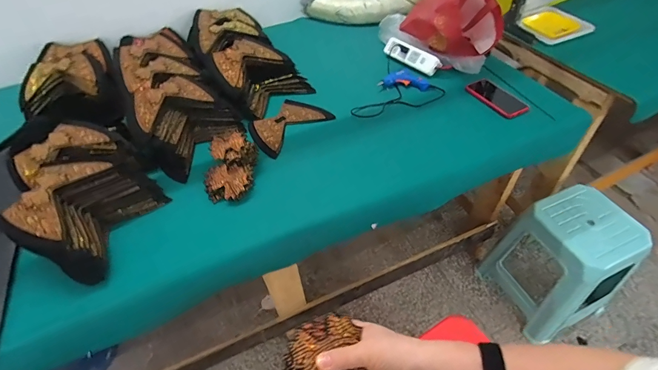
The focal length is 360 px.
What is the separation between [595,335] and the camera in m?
1.232

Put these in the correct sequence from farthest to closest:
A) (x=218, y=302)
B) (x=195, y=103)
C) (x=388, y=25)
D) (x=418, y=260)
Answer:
(x=218, y=302)
(x=418, y=260)
(x=388, y=25)
(x=195, y=103)

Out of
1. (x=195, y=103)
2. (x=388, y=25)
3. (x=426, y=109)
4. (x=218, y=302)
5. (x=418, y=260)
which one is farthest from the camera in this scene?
(x=218, y=302)

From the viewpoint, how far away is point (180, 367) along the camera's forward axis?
1.074 m

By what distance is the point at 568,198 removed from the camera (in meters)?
1.114

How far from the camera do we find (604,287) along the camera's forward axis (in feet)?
3.526

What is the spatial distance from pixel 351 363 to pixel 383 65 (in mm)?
915

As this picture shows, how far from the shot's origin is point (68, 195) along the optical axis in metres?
0.691

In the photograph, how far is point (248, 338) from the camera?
1104 mm

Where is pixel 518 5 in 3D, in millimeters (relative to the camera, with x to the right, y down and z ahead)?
(601, -571, 1128)

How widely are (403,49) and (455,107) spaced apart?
9.45 inches

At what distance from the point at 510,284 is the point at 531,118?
611 millimetres

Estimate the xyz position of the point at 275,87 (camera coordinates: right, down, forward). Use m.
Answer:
(-0.151, -0.280, 1.030)

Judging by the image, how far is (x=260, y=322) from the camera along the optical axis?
53.90 inches

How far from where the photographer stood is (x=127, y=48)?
101.4 centimetres

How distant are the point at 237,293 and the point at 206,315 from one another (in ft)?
0.446

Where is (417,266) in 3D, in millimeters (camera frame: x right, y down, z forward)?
(314, 290, 1270)

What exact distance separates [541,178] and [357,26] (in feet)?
2.752

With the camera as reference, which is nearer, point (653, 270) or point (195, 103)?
point (195, 103)

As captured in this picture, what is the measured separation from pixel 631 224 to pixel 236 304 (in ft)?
4.339

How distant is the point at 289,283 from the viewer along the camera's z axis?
99.1 cm

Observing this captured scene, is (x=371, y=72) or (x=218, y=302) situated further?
(x=218, y=302)
